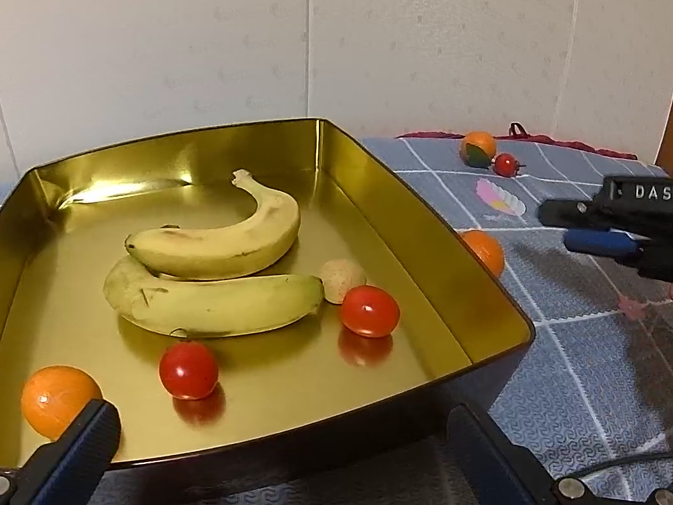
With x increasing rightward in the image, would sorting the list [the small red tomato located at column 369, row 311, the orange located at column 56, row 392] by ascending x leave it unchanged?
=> No
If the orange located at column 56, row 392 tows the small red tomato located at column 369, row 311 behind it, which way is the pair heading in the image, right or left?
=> Left
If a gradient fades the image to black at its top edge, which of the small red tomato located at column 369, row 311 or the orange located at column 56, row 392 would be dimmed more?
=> The small red tomato
